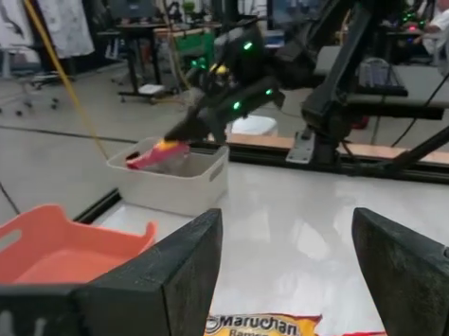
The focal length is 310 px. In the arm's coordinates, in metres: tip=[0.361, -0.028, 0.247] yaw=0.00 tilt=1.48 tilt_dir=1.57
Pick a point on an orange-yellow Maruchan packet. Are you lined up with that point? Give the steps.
Orange-yellow Maruchan packet: pixel (262, 327)
Going straight down, the gripper lands: below the picture
Offset right in the picture ≈ -0.010 m
Offset up in the picture ≈ 0.116 m
Picture right, in the arm's axes = (cos(yaw), sin(yaw)) = (cos(0.00), sin(0.00)) = (1.000, 0.000)
Picture up, in the arm's axes = (-sin(yaw), cos(yaw)) = (0.000, 1.000)
Move = offset right × picture right + offset up × picture up = -0.010 × (1.000, 0.000) + 0.116 × (0.000, 1.000) = (-0.010, 0.116) m
New position = tip + move = (0.361, -0.028) + (-0.010, 0.116) = (0.351, 0.088) m
Length of the move = √((-0.010)² + 0.116²) = 0.116 m
Lined up (within 0.02 m)? 0.116 ≥ 0.02, so no
